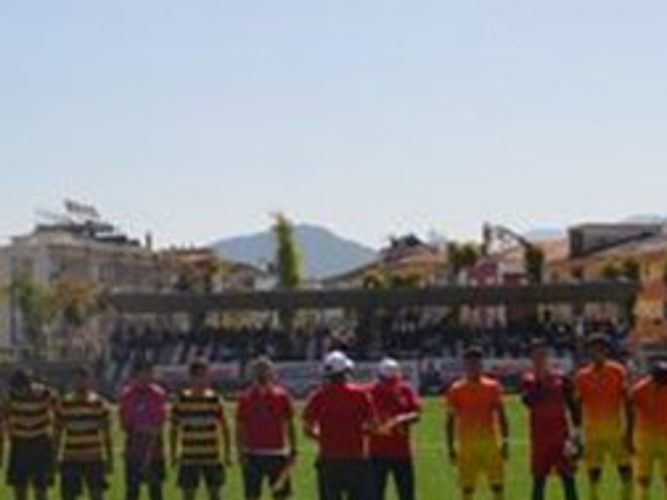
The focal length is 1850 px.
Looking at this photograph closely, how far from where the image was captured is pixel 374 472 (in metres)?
17.2

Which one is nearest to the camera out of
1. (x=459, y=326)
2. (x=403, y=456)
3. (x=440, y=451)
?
(x=403, y=456)

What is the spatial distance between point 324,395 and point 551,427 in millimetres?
2803

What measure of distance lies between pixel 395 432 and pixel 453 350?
55.1 meters

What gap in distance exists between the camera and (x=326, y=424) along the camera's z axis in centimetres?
1665

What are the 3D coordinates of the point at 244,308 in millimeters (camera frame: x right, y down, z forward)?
(-3296, 2167, 68752)

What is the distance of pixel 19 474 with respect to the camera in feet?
59.5

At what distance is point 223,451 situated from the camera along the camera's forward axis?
18509 mm

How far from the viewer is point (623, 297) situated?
215 ft

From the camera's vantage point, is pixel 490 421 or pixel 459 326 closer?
pixel 490 421

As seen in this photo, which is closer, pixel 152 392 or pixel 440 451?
pixel 152 392

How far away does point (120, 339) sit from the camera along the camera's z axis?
77738 mm

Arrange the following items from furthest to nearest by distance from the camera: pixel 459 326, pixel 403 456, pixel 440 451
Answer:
pixel 459 326, pixel 440 451, pixel 403 456

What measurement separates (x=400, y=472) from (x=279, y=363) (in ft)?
167

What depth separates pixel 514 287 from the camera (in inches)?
2649

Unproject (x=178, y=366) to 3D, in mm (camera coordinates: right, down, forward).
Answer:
(-5750, 4327, 68692)

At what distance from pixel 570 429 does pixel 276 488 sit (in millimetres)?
2978

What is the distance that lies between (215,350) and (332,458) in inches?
2283

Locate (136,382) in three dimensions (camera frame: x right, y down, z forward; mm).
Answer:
(-2049, 1376, 19219)

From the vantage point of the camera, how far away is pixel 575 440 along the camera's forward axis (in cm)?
1832

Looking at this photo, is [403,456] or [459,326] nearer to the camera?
[403,456]

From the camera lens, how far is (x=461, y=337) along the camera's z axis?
241ft

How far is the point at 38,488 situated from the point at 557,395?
518cm
